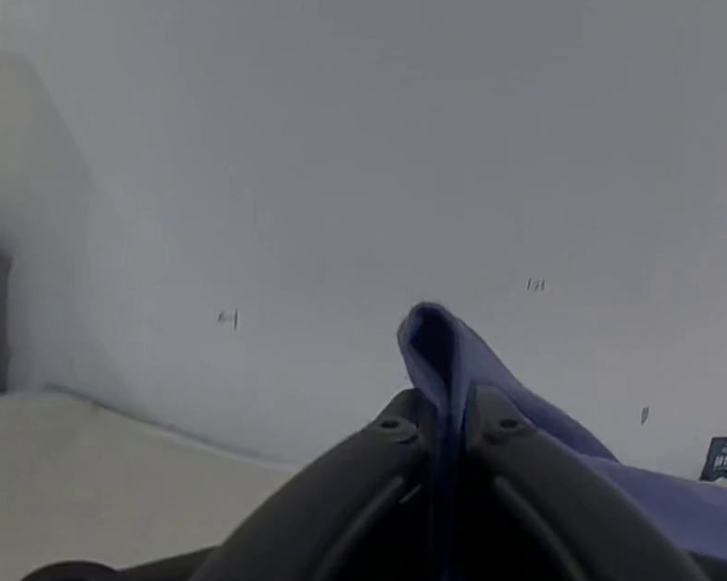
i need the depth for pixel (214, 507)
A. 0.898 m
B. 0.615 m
A

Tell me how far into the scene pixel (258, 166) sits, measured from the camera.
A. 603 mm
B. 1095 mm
B

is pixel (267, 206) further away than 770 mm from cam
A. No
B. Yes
B

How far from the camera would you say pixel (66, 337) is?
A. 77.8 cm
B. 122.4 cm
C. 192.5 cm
B

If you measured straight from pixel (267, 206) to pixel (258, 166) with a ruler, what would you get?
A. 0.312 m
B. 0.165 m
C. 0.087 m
C

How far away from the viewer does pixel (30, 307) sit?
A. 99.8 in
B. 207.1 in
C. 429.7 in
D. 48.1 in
D

